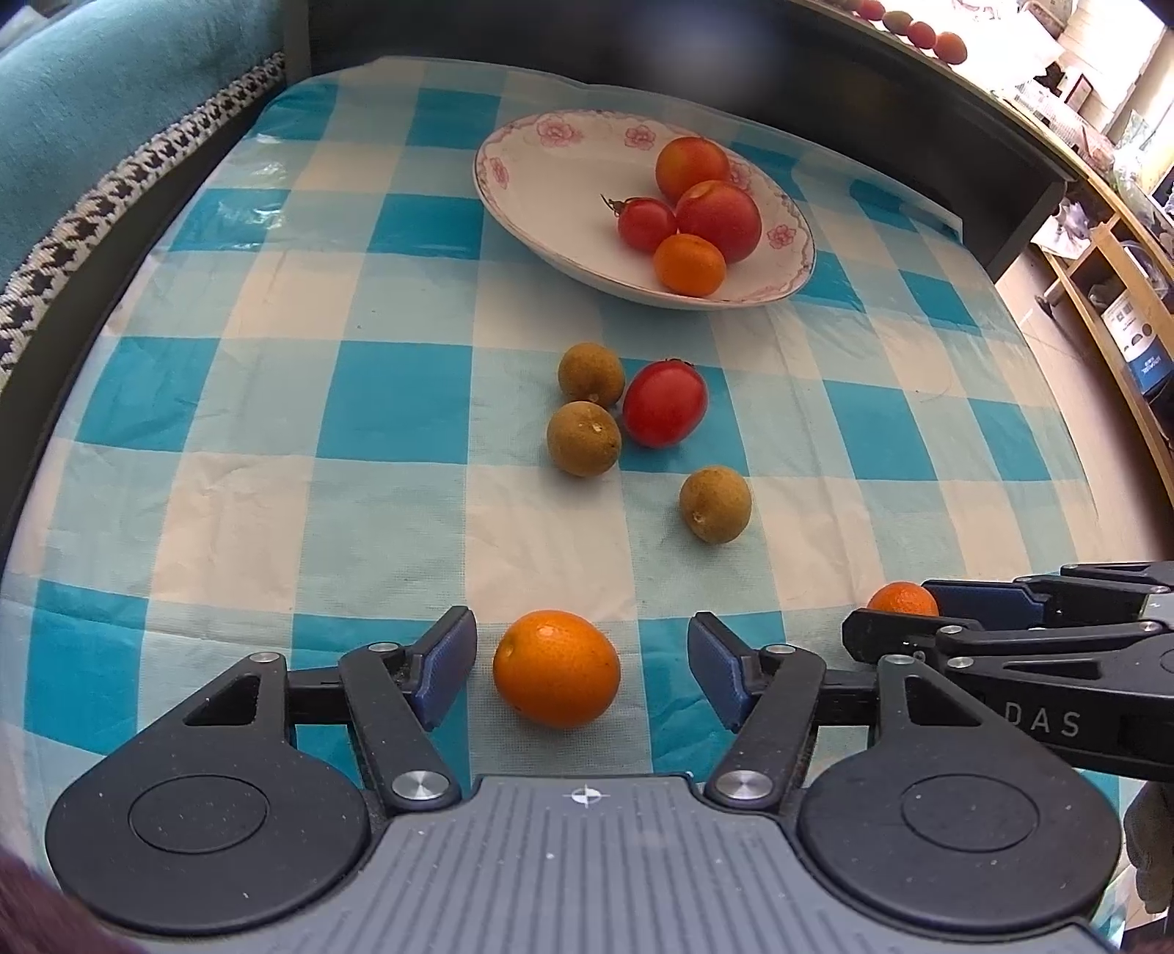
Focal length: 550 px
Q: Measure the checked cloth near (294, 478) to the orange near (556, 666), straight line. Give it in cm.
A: 11.6 cm
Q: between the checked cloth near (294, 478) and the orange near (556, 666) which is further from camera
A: The checked cloth
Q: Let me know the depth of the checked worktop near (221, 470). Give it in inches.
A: 6.7 in
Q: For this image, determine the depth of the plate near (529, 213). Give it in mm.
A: 254 mm
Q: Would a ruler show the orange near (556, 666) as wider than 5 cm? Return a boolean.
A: False
